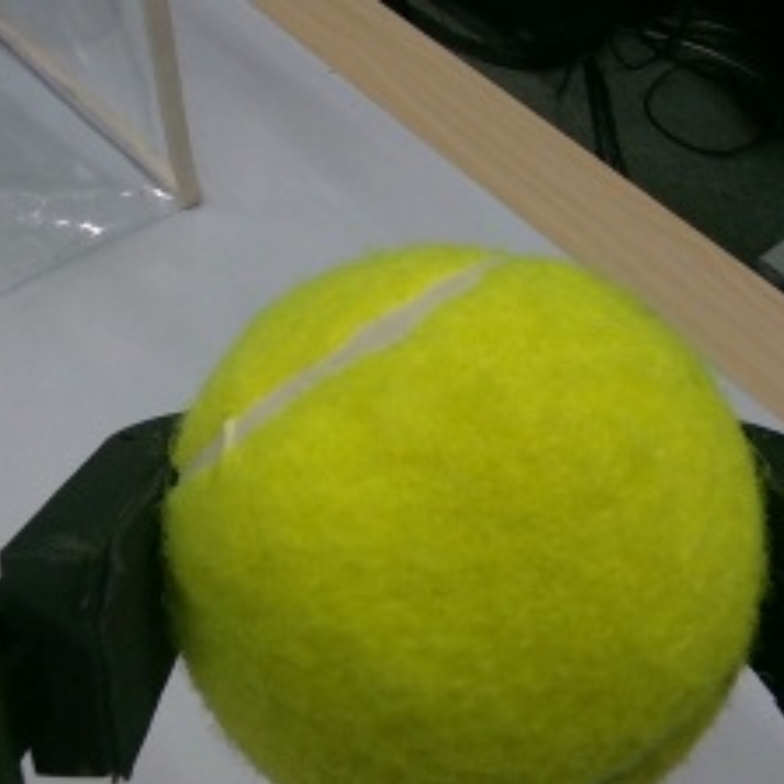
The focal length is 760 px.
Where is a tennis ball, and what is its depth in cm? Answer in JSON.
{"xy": [467, 498], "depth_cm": 6.7}
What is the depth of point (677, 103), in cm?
154.5
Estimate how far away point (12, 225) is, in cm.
33.9
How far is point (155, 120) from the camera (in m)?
0.331
